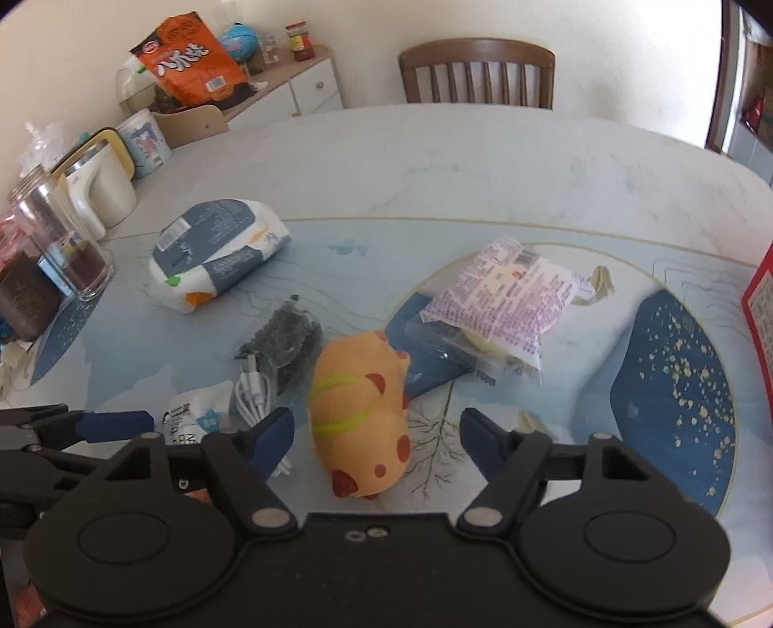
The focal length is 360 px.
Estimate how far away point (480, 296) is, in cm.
18.2
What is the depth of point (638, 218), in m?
0.25
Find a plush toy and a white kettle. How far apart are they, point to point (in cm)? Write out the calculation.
Plush toy: pixel (358, 402), depth ≈ 14.2 cm
White kettle: pixel (103, 194), depth ≈ 40.6 cm
Gap in the image plane ≈ 48.0 cm
Depth gap = 40.6 - 14.2 = 26.4 cm
Total distance = sqrt(gap in the image plane^2 + depth gap^2) = sqrt(48.0^2 + 26.4^2) = 54.8 cm
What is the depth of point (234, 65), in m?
0.54
